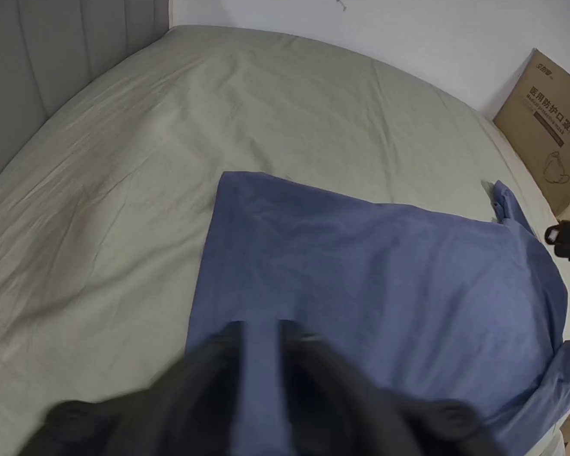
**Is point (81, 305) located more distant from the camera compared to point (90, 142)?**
no

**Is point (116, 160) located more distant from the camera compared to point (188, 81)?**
no

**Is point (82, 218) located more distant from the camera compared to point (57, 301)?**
yes

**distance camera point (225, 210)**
Somewhere near 22.4 centimetres.

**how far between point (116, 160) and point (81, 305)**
approx 16.8 centimetres

